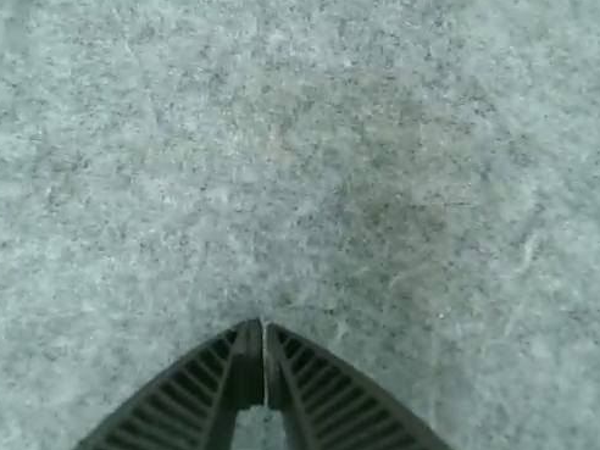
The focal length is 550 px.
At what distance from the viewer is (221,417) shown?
10.1cm

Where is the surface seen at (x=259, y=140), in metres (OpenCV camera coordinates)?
(-0.012, -0.026, 0.169)

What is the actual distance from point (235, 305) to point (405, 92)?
9.0 centimetres

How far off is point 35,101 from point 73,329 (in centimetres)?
6.6

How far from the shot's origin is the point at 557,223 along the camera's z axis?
18.2 centimetres

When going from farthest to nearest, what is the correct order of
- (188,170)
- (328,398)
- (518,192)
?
(518,192) → (188,170) → (328,398)

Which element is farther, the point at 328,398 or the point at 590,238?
the point at 590,238

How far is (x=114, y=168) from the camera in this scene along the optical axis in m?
0.157

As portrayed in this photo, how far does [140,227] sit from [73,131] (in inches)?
1.34

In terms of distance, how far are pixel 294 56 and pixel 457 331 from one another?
0.100 m

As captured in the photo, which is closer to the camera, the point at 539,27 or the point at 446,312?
the point at 446,312

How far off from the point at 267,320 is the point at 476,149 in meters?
0.090

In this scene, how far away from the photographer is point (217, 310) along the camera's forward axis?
153mm

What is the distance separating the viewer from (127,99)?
16.4cm

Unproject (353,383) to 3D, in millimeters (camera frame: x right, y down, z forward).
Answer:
(10, 30, 103)

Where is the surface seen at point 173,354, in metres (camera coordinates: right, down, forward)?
(-0.034, 0.035, 0.147)

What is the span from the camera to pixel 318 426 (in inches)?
3.64

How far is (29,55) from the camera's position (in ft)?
0.529

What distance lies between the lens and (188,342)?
14.9cm

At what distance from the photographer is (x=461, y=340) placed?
16.5 centimetres

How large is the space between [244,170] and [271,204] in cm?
1.3

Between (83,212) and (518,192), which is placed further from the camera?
(518,192)

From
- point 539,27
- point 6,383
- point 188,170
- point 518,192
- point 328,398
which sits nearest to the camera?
point 328,398
